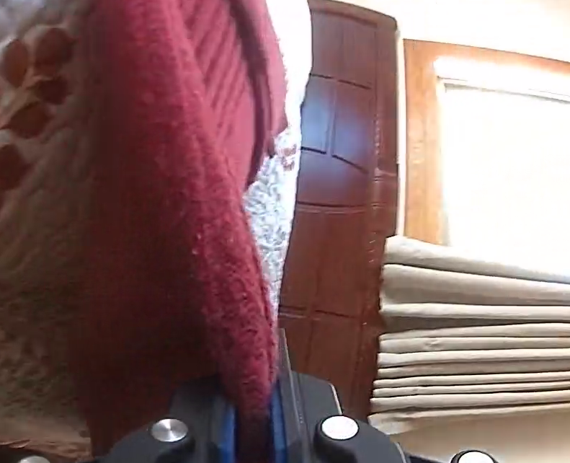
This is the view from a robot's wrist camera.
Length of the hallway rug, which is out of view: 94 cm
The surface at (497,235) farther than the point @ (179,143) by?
Measured from the camera, the surface at (497,235) sits behind the point @ (179,143) by 143.1 centimeters.
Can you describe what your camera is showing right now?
A dark-red, fuzzy piece of fabric hangs down close to the camera and reaches your gripper, with pale patterned fabric beside it. Behind it are a glossy reddish-brown panelled wooden surface and a bright window with a wooden frame. Below the window there is beige fabric in stacked folds.
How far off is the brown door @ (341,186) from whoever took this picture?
The brown door @ (341,186) has a depth from the camera of 145.4 centimeters.
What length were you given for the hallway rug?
94 cm
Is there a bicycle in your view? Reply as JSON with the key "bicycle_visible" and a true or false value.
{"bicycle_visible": false}
